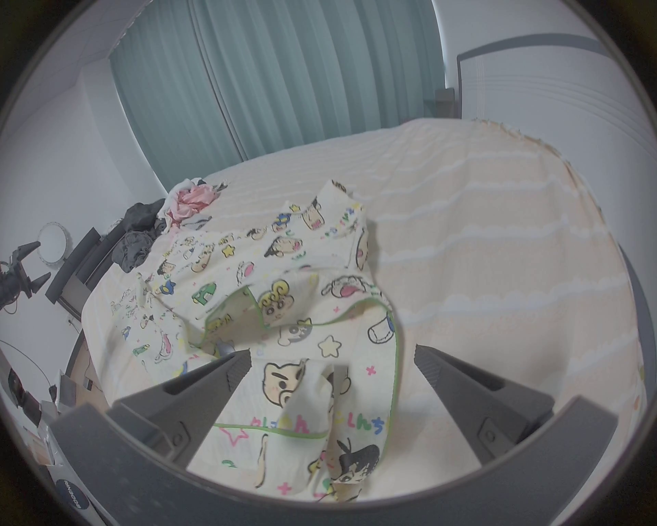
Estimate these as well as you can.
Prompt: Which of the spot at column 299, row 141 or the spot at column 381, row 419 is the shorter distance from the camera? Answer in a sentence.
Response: The spot at column 381, row 419 is closer to the camera.

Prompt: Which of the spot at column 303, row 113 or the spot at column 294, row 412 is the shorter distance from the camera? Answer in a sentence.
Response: The spot at column 294, row 412 is closer to the camera.

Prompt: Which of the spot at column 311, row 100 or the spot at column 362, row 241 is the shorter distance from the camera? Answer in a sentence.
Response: The spot at column 362, row 241 is closer to the camera.

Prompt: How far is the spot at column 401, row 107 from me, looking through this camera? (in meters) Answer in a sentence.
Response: The camera is 1.003 m from the spot at column 401, row 107.

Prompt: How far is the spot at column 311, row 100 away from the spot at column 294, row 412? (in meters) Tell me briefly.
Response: Around 1.575 m, point to point.

